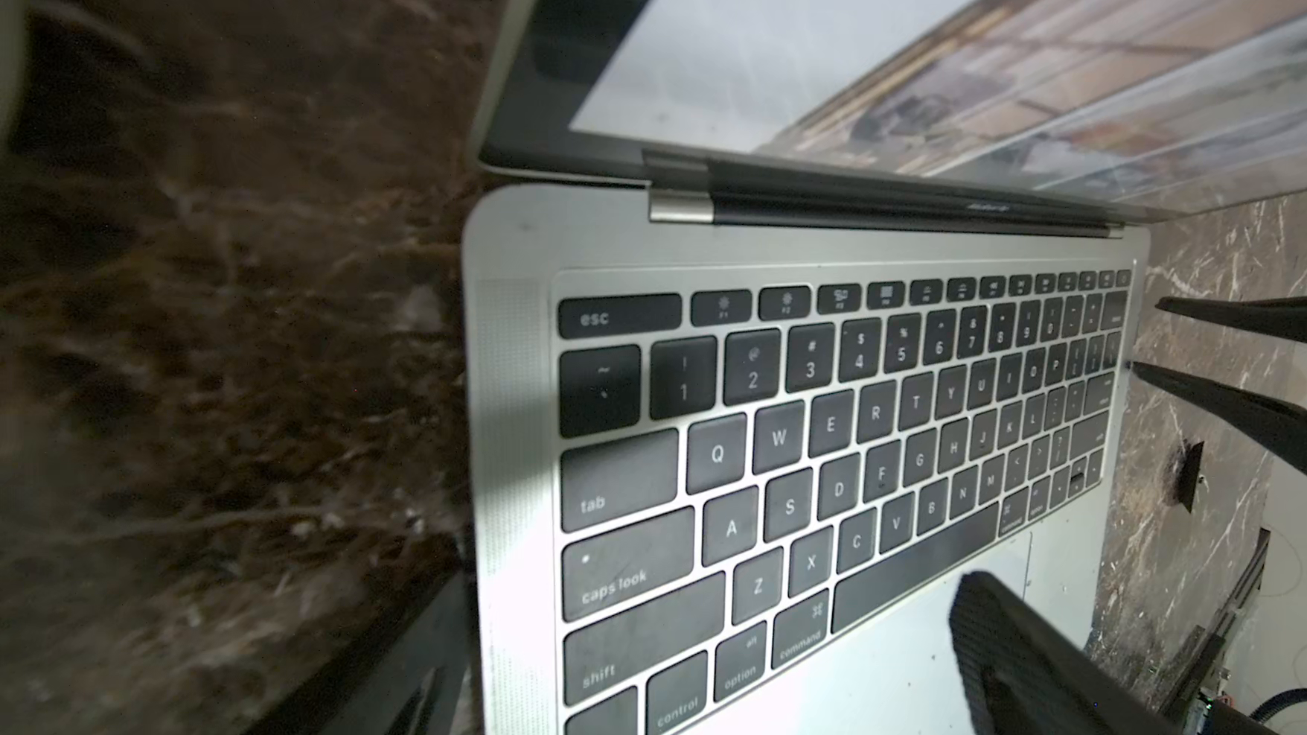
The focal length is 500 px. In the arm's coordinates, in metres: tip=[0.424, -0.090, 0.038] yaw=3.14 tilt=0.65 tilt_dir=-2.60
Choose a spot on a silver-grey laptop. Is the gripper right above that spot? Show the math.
Silver-grey laptop: at (856, 101)
Spot straight below the gripper: (656, 537)
Error right in the image: about 0.012 m
Error up in the image: about 0.082 m
Image right, in the arm's axes = (cos(yaw), sin(yaw)) = (cos(3.14), sin(3.14)) = (-1.000, 0.002)
Image up, in the arm's axes = (-sin(yaw), cos(yaw)) = (-0.002, -1.000)
Move = error right * image right + error up * image up = 0.012 * (-1.000, 0.002) + 0.082 * (-0.002, -1.000) = (-0.012, -0.082) m
Goal = tip + move = (0.424, -0.090) + (-0.012, -0.082) = (0.412, -0.172) m
Length of the move = sqrt((-0.012)^2 + (-0.082)^2) = 0.083 m
Lined up (within 0.02 m)? 0.083 >= 0.02, so no
